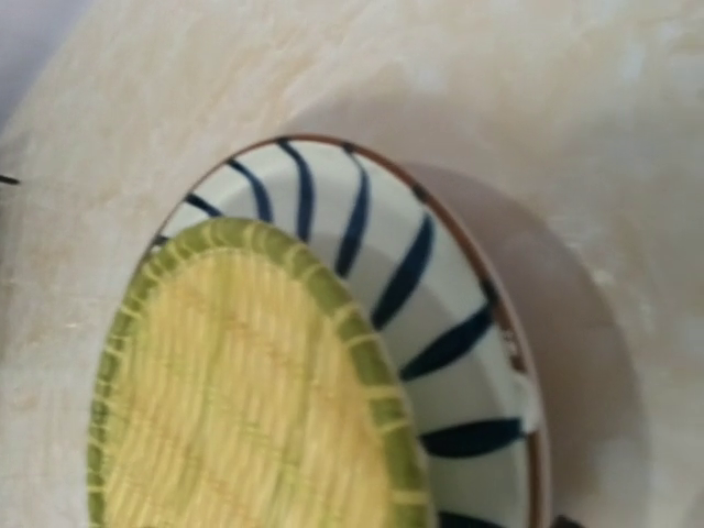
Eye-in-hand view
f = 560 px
The camera's distance to the spot at (67,177) comes out to 39.8 cm.
Straight-line distance, the spot at (67,177) to the spot at (450,212): 36.2 cm.
When the spot at (202,413) and the spot at (450,212) are compared by camera distance, the farther is the spot at (202,413).
